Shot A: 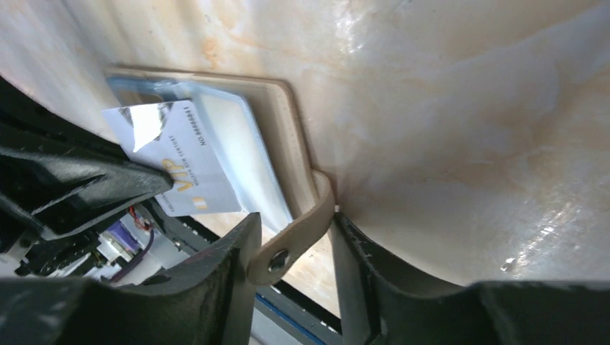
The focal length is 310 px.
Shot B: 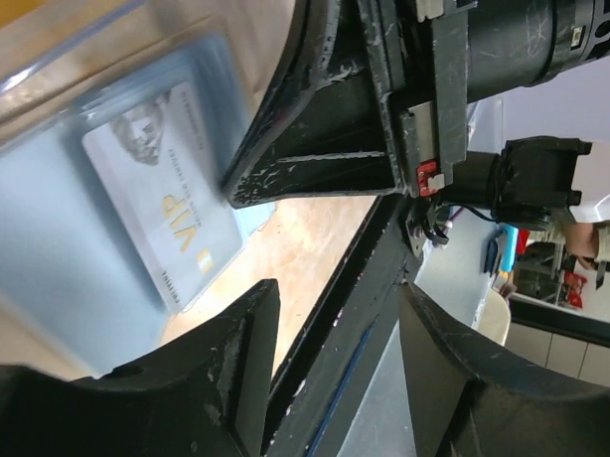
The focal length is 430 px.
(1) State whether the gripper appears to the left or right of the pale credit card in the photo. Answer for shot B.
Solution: Right
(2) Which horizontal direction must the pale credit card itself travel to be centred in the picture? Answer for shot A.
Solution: Right
